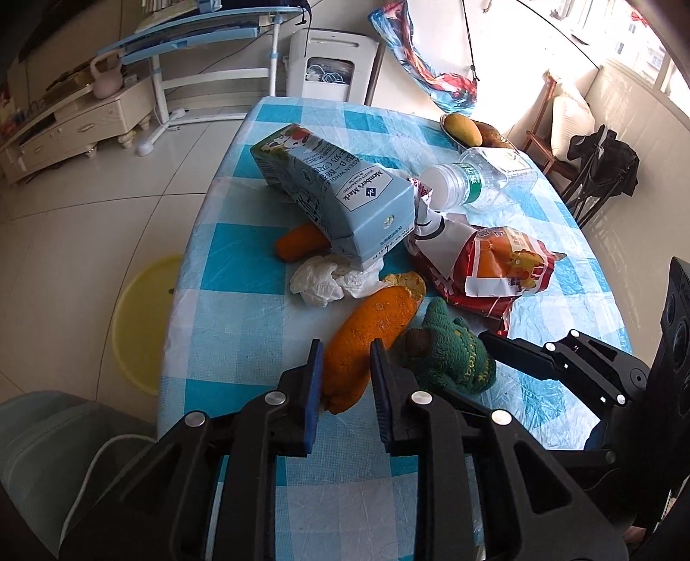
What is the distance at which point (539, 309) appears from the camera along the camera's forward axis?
19.4cm

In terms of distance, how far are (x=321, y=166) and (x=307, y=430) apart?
12.5 centimetres

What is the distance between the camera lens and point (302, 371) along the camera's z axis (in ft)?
0.320

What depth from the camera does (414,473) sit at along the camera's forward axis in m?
0.115

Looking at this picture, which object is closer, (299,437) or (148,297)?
(299,437)

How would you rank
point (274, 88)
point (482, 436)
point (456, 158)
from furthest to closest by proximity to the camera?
1. point (274, 88)
2. point (456, 158)
3. point (482, 436)

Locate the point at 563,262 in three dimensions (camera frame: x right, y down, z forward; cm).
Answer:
(26.4, -2.2, 23.8)

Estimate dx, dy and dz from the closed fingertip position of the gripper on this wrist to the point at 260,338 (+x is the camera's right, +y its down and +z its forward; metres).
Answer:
(-0.047, -0.002, 0.013)

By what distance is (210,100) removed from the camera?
42.71 inches

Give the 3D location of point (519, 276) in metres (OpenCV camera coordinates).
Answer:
(0.123, -0.003, 0.156)

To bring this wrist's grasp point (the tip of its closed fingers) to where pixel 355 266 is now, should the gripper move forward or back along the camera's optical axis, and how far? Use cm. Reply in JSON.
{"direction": "forward", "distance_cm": 2.4}

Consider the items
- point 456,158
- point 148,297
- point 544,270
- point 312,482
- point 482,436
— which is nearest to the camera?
point 482,436

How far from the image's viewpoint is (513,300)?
0.167m

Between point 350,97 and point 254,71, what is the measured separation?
45.0cm

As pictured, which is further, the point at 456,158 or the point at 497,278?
the point at 456,158

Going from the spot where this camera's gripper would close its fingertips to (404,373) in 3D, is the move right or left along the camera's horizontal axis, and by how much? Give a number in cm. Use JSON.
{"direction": "right", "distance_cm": 2.3}

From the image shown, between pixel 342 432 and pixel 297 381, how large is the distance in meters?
0.057

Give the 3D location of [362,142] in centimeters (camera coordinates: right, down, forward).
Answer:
(2.2, -15.6, 27.3)

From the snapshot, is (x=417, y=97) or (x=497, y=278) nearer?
(x=497, y=278)

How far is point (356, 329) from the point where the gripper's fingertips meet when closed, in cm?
1.3

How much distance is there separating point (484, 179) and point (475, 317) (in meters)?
0.126

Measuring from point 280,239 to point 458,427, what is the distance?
0.146 meters

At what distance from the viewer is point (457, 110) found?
3.181 feet

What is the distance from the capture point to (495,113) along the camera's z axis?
3.275 feet

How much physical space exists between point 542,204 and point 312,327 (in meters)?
0.365

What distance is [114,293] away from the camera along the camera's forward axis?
1.754 ft

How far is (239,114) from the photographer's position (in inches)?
41.35
